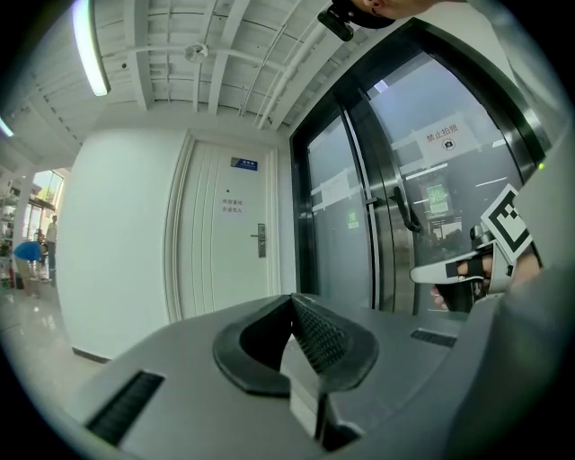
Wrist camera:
[request] Kindly provide the distance between point 266,265 and the white door at 225,261. (in feet)
[reply] That's roughly 1.3 ft.
[request] Tell me the distance from the viewpoint to the blue sign at 244,163. (in feet)
[reply] Maybe 4.4 ft.
[request] How far is point 278,163 located from the door lock at 261,240 in feet?
[reply] roughly 3.0 ft
